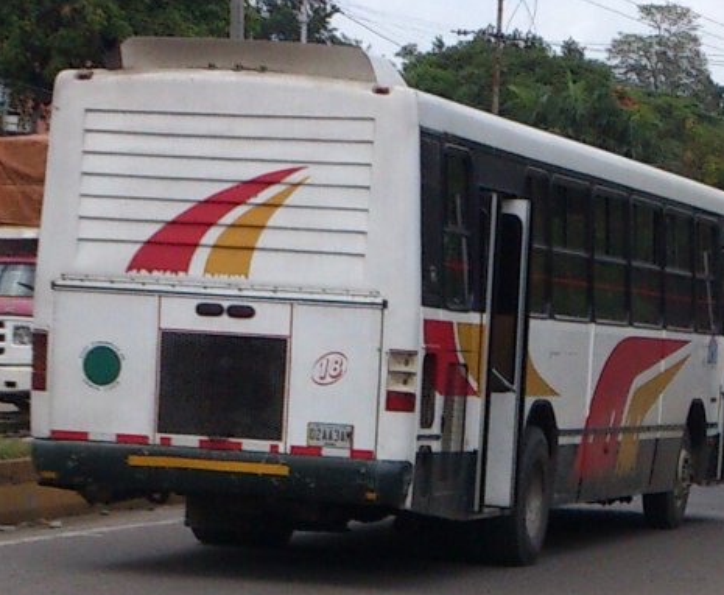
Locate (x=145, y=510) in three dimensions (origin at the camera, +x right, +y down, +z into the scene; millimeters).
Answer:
(-1804, 1772, 16336)

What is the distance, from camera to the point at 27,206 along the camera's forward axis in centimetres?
2558

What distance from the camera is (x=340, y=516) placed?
1203 centimetres

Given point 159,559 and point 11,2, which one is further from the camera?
point 11,2

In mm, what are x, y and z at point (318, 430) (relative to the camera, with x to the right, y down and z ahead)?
(-251, 768, 11281)

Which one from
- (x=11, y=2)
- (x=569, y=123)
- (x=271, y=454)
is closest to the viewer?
(x=271, y=454)

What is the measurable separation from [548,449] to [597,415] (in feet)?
3.85

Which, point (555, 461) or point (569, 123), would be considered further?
point (569, 123)

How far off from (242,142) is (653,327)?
5.52 metres

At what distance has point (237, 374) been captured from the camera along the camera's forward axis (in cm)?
1146

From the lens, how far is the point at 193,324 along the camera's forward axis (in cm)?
1155

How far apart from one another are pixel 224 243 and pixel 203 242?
142mm

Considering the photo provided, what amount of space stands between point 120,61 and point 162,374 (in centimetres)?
208

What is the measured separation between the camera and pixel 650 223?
621 inches

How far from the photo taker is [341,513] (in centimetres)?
1199

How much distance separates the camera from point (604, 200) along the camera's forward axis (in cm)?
1472

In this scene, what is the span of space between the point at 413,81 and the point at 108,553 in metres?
67.1

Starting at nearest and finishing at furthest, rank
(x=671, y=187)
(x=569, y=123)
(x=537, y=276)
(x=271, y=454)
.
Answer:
1. (x=271, y=454)
2. (x=537, y=276)
3. (x=671, y=187)
4. (x=569, y=123)

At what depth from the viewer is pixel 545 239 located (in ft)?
44.6

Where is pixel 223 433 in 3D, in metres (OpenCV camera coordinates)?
(-0.81, 0.80, 11.45)

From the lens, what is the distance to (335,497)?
11.3 meters

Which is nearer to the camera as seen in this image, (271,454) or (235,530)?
(271,454)

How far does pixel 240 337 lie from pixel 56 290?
121 cm
